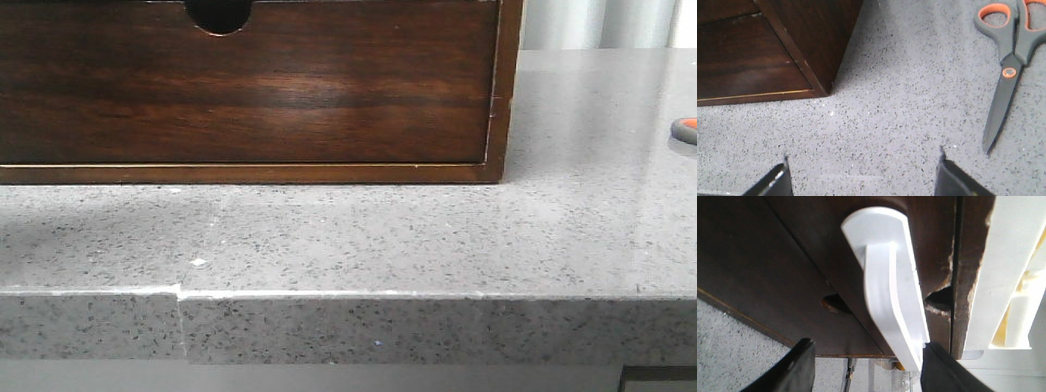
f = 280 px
For alignment with the scissors seen at 1008,69, how should the TCP move sideways and vertically in the tool frame (cm)? Use a full sentence. Aiming the tool tip at the scissors seen at 1008,69 without moving forward requires 13.2 cm to the right and 1.0 cm up.
Question for the scene: gripper goes 31 cm ahead in its facing direction — is the scissors seen at 1008,69 still beyond it? Return a boolean. false
